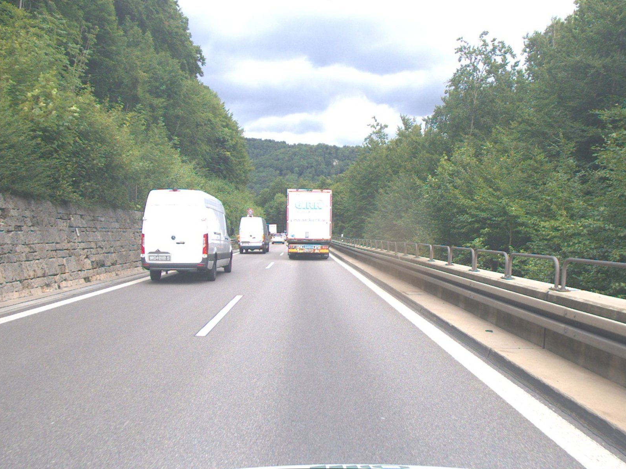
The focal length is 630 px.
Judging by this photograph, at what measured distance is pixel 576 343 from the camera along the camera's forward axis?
709cm

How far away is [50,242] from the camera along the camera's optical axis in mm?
16122

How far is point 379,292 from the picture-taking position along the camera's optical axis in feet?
54.2

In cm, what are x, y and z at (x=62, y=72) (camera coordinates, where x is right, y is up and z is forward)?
(-739, 457, 1875)

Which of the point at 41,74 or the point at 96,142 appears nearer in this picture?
the point at 41,74

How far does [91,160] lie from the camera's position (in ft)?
63.3

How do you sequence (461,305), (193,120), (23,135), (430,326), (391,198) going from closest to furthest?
1. (430,326)
2. (461,305)
3. (23,135)
4. (391,198)
5. (193,120)

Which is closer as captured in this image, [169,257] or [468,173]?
[169,257]

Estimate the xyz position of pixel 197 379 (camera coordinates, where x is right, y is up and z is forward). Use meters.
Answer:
(-1.19, -1.43, 6.57)

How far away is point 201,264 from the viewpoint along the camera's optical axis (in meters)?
17.3

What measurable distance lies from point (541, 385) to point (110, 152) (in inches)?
681

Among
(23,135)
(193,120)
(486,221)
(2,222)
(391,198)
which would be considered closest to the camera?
(2,222)

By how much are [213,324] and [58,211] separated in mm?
8849

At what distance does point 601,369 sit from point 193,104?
7657cm

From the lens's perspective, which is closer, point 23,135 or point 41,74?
point 23,135

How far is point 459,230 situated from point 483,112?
27.6m

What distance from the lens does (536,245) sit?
23744 mm

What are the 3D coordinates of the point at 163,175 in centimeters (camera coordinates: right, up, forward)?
(-700, 263, 2972)

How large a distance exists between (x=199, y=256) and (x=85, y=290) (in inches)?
120

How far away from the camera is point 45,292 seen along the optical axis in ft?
49.8

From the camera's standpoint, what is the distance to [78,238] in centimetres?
1832

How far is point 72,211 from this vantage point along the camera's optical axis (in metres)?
18.4

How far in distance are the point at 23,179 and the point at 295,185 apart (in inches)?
827
